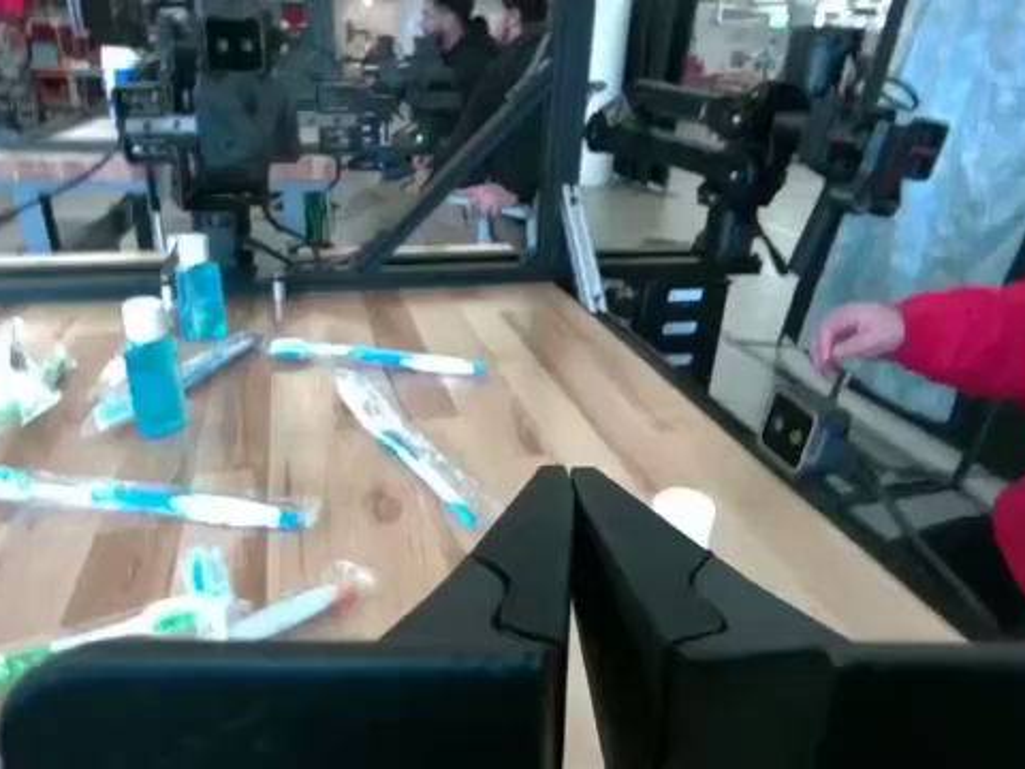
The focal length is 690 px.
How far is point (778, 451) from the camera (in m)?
0.447
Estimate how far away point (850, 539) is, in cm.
39.2
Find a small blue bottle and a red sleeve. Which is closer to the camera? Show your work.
Small blue bottle: pixel (152, 351), depth ≈ 43.0 cm
Red sleeve: pixel (1011, 342), depth ≈ 62.3 cm
Compare the depths: 43.0 < 62.3
Closer: small blue bottle
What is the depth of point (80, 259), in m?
0.753
